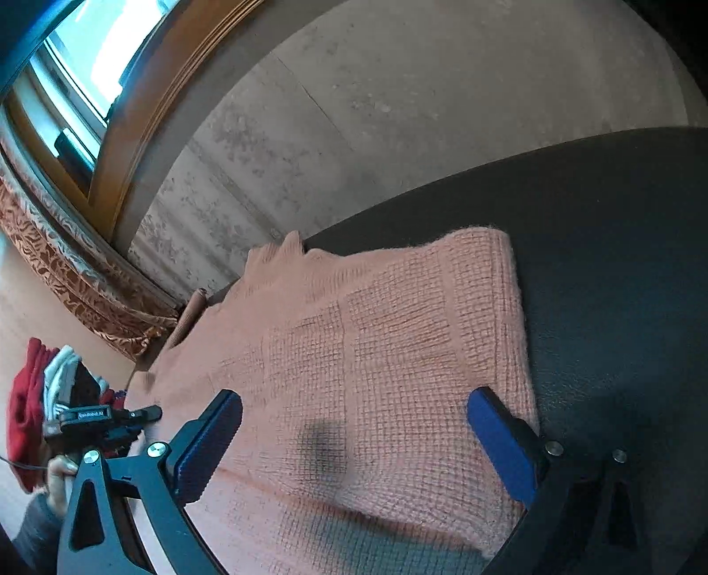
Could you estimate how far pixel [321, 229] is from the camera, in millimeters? 398 mm or so.
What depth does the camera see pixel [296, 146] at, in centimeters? The camera is 30.3 cm from pixel [296, 146].
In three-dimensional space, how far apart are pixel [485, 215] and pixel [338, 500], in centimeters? I get 21.7 cm.
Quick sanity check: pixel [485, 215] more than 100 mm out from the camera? yes
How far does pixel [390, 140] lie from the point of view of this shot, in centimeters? Roughly 27.6 cm.
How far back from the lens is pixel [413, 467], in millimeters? That's 100 mm.
